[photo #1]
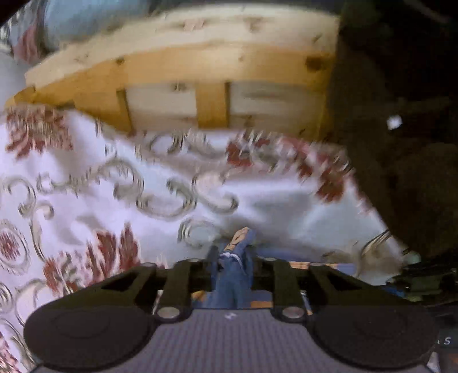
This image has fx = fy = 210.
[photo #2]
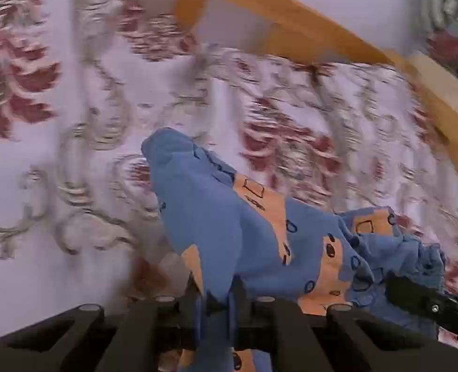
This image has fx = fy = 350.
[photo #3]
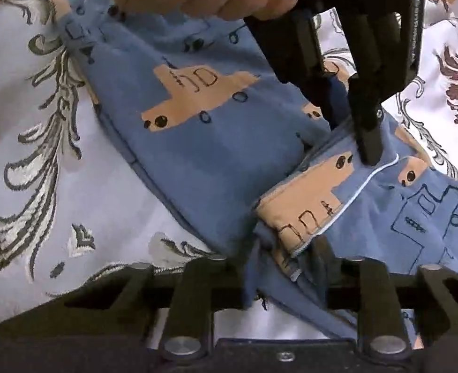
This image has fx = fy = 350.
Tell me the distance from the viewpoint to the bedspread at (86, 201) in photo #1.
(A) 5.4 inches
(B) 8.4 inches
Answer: B
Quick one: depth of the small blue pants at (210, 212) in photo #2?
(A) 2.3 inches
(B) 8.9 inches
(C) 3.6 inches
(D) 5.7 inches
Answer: D
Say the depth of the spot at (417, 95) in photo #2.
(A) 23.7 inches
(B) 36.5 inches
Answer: A
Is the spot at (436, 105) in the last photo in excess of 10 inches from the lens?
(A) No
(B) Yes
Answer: B
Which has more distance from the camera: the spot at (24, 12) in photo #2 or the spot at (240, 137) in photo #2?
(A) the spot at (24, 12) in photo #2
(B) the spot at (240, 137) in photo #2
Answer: B
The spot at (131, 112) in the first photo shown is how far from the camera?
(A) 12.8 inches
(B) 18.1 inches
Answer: A
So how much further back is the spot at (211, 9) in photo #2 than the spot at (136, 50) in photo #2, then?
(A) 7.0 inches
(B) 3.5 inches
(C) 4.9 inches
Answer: C
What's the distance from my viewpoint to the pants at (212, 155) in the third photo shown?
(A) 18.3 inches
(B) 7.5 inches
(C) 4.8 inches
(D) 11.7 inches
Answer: B
